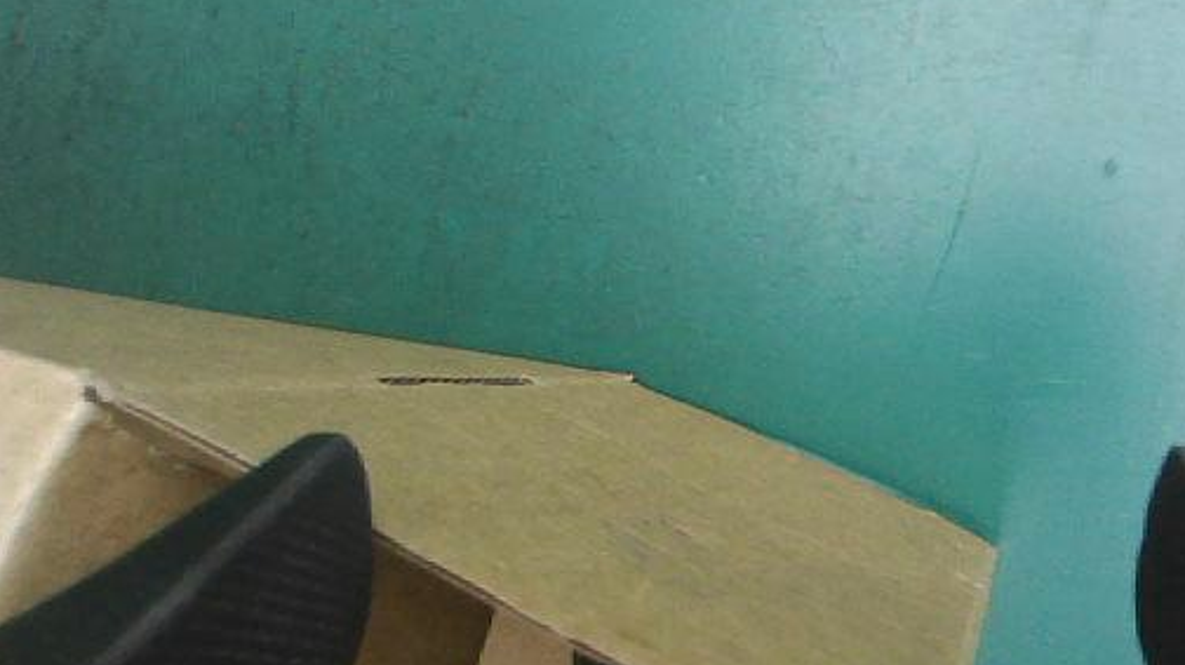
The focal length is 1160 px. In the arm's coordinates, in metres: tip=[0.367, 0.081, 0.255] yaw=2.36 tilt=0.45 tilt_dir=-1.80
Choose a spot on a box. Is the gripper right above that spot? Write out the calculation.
Box: pixel (499, 583)
Where the gripper would land: (923, 362)
Error right in the image ≈ -0.029 m
Error up in the image ≈ -0.008 m
Image right, in the arm's axes = (cos(yaw), sin(yaw)) = (cos(2.36), sin(2.36)) = (-0.710, 0.704)
Image up, in the arm's axes = (-sin(yaw), cos(yaw)) = (-0.704, -0.710)
Move = error right × image right + error up × image up = -0.029 × (-0.710, 0.704) + (-0.008) × (-0.704, -0.710) = (0.026, -0.015) m
New position = tip + move = (0.367, 0.081) + (0.026, -0.015) = (0.393, 0.066) m
Distance to move = √(0.026² + (-0.015)²) = 0.030 m
Lined up (within 0.02 m)? 0.030 ≥ 0.02, so no
